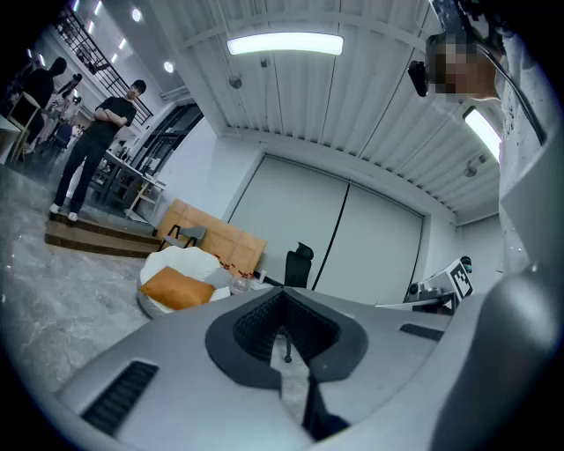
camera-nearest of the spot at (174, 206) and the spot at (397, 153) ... The spot at (397, 153).
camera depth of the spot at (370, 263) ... 5.9 feet.
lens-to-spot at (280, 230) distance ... 6.9 feet.
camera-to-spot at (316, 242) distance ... 6.5 feet.
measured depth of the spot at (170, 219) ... 6.6 feet.
